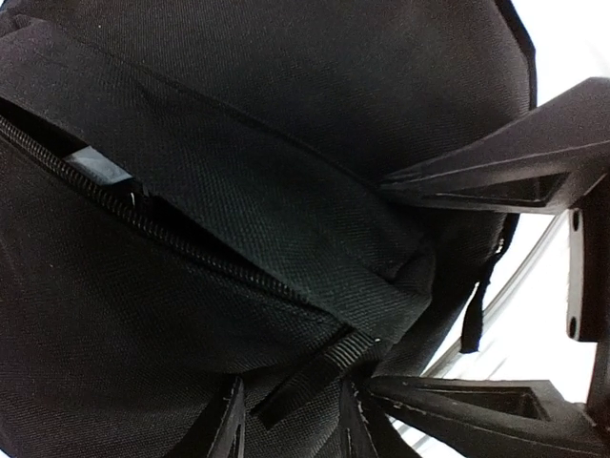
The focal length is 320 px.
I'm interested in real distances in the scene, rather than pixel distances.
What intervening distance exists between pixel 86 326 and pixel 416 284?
11.1cm

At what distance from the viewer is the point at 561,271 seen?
0.24 m

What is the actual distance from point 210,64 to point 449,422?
0.14 meters

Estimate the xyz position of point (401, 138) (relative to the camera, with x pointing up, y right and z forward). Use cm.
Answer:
(3.2, 4.0, 11.7)

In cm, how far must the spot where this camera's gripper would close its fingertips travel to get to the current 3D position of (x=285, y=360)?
1.0

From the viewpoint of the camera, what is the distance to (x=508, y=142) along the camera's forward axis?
0.07 meters

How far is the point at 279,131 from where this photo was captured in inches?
4.51

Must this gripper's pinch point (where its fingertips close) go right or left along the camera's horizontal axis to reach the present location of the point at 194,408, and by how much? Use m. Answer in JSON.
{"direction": "left", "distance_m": 0.036}

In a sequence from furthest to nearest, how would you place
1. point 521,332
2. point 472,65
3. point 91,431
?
point 521,332
point 472,65
point 91,431

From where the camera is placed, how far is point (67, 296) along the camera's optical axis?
0.09 meters

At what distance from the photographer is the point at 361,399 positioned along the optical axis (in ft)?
0.25

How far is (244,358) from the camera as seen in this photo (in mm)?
97

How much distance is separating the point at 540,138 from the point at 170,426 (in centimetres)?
15.0

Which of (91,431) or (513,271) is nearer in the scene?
(91,431)

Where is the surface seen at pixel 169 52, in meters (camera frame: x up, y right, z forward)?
(0.071, -0.053, 0.114)

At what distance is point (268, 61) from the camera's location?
11.5 centimetres

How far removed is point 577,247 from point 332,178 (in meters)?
0.10

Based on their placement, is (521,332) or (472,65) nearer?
(472,65)

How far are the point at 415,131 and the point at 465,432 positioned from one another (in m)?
0.10

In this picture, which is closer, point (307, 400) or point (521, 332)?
point (307, 400)

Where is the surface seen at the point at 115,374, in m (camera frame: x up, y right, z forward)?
(-0.052, -0.062, 0.091)

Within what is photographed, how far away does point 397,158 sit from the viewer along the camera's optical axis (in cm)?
11.6

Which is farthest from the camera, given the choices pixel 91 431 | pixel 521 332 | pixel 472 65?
pixel 521 332

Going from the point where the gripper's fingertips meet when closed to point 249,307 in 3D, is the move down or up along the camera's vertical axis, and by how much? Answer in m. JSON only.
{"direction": "up", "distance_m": 0.027}

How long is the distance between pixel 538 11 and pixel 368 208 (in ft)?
1.20

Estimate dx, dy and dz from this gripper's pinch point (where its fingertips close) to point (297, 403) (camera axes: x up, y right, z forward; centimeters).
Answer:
(-0.4, 0.0, -0.3)

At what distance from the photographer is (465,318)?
113mm
